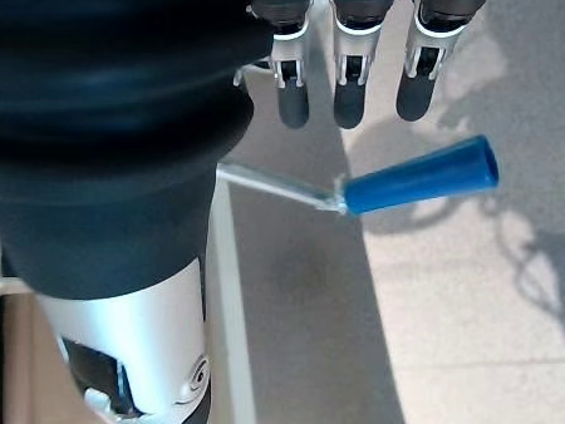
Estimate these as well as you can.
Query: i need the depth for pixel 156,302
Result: 122 millimetres
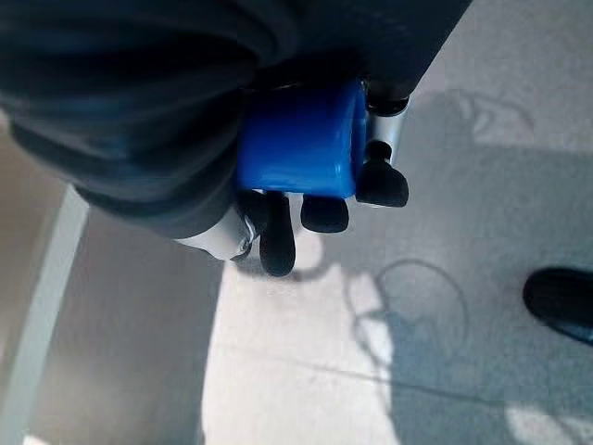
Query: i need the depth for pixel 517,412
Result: 330 millimetres
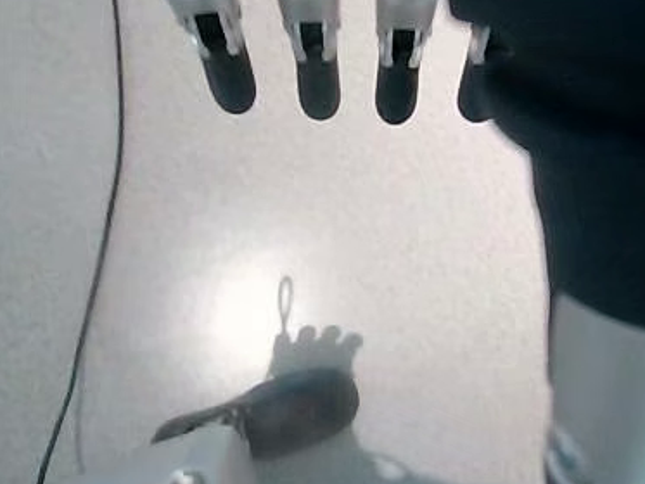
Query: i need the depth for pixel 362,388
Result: 551 millimetres
